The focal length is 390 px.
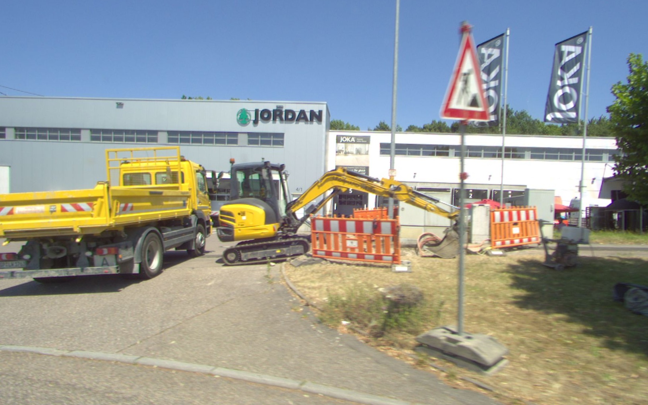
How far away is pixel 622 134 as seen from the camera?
16173 millimetres

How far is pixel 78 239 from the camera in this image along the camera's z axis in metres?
7.44

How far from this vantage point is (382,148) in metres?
46.1

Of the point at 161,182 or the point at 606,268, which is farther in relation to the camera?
the point at 161,182

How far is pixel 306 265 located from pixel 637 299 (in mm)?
5830

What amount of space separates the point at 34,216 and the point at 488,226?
10799 mm

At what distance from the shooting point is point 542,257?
8.84 meters

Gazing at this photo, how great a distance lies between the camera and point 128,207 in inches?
300

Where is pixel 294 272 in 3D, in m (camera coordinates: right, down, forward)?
(-0.62, 1.43, 8.24)

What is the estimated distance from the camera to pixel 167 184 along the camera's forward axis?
10.8 meters

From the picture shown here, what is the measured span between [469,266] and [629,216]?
13060mm

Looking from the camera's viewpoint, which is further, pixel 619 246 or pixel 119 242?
pixel 619 246

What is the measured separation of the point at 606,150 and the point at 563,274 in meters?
39.5

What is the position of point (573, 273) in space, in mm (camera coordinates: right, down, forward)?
(4834, 1318, 7411)

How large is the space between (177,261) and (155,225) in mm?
1178

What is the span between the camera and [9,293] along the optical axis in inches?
293

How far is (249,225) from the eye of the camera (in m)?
9.54

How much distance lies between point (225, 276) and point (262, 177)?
3.59m

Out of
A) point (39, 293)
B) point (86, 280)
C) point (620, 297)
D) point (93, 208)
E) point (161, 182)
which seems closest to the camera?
point (620, 297)

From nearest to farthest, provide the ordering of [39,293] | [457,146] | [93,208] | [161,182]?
[93,208] < [39,293] < [161,182] < [457,146]

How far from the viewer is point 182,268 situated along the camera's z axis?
9414 millimetres

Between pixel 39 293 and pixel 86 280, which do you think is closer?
pixel 39 293

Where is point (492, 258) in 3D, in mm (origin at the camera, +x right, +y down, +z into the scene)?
(3819, 1229, 8762)
